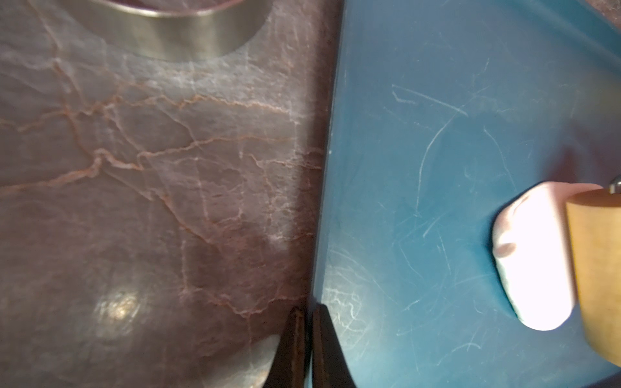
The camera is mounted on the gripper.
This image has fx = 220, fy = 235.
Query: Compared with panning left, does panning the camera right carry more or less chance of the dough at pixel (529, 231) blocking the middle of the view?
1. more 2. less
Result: 1. more
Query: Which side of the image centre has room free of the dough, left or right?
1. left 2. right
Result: 1. left
